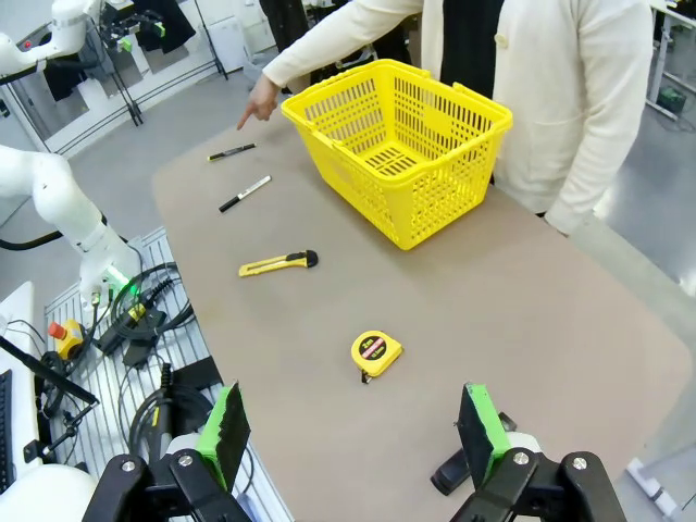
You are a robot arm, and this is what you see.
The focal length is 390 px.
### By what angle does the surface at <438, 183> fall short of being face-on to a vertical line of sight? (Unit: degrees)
80

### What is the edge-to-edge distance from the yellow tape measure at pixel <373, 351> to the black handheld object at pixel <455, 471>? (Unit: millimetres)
147

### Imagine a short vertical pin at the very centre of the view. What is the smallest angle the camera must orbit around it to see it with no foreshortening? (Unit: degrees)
49

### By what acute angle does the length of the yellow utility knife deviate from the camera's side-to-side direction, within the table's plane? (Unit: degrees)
1

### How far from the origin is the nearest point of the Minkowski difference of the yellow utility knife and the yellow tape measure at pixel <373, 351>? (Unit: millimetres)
173

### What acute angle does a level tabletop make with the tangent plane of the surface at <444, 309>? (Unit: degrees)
0

